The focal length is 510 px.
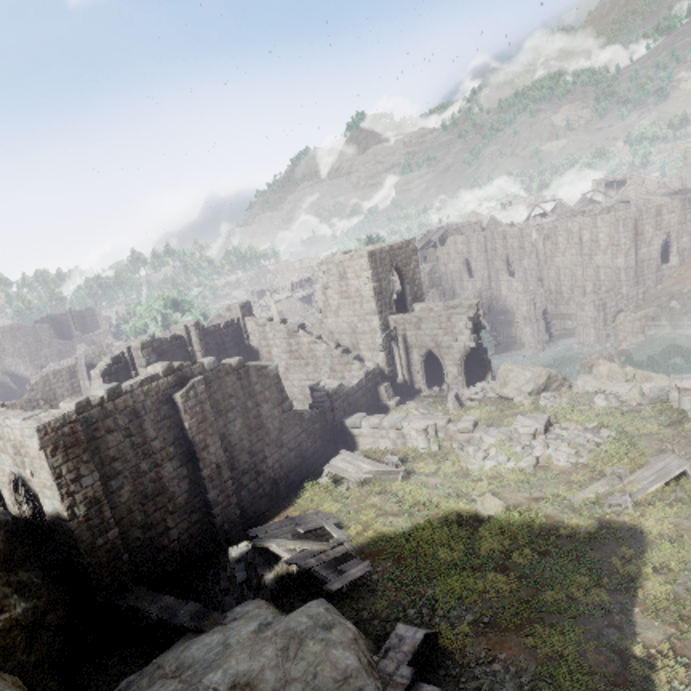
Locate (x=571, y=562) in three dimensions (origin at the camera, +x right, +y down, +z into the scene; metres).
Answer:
(6.22, 6.06, 14.14)

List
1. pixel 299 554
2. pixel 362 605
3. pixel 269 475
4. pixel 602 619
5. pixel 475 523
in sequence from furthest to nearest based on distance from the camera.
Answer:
pixel 269 475 > pixel 475 523 > pixel 299 554 > pixel 362 605 > pixel 602 619

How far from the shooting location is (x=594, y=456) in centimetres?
1918

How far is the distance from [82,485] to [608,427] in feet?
66.3

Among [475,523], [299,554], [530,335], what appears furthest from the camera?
[530,335]

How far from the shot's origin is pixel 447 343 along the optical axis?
3330 cm

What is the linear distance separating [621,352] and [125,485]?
3587 cm

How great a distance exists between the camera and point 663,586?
1229 centimetres

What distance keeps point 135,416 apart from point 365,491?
32.9ft

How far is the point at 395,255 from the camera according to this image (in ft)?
119

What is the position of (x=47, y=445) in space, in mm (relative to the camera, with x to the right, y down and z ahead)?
(-8419, 2843, 13582)

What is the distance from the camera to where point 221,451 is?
756 inches

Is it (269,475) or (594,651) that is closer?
(594,651)

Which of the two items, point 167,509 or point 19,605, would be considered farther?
point 167,509

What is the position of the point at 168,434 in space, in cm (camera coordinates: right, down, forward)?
(-634, 322, 1760)

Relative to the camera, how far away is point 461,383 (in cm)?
3339

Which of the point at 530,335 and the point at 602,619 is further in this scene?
the point at 530,335

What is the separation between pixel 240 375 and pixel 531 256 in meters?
47.8

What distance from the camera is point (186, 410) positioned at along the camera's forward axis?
17.9m

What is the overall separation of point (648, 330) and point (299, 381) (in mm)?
30865

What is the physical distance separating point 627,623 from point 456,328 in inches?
873

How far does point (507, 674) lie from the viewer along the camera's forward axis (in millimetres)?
10866

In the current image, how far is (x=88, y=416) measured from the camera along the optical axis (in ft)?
49.5
